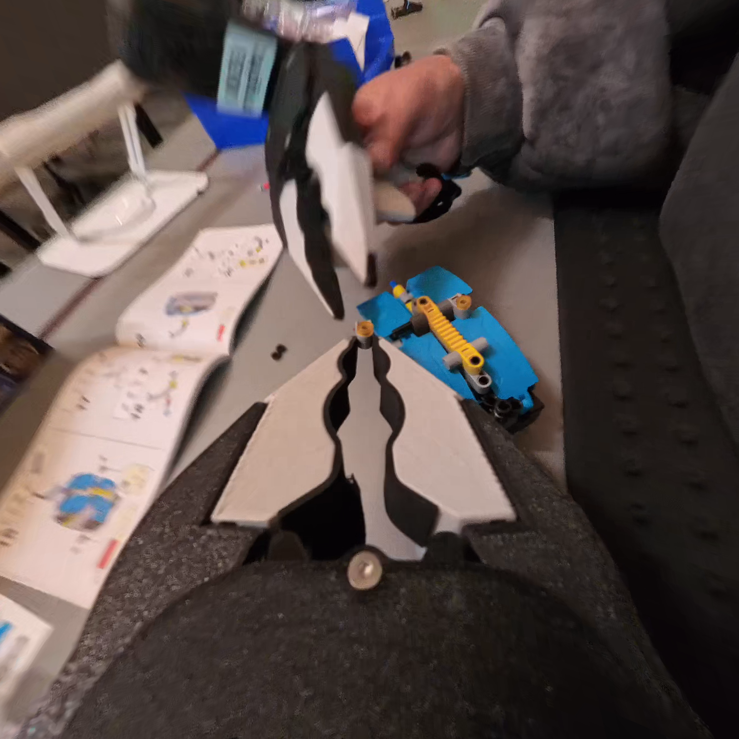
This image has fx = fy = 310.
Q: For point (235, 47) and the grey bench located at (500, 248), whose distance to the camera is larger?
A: the grey bench located at (500, 248)
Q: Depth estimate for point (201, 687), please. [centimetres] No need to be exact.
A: approx. 4 cm
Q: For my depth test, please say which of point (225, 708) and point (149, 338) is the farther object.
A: point (149, 338)
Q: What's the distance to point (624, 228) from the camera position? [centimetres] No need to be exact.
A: approx. 24 cm
